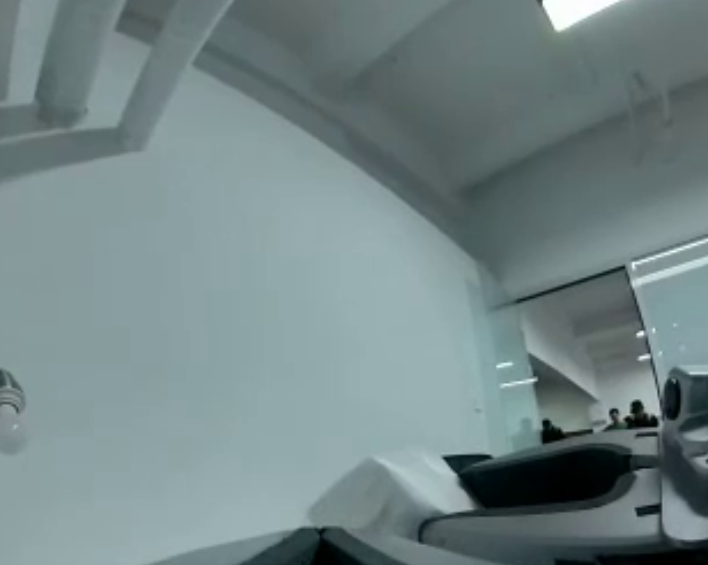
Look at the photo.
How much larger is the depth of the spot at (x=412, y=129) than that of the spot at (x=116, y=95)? 1.80 metres
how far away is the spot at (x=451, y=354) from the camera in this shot 1.73 metres
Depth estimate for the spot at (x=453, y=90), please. 2.39 metres
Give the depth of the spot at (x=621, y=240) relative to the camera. 2.33 metres
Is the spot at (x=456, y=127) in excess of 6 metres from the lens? Nope
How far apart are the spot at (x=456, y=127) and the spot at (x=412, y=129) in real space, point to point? 0.34 metres
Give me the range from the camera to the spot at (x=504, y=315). 2.46 metres
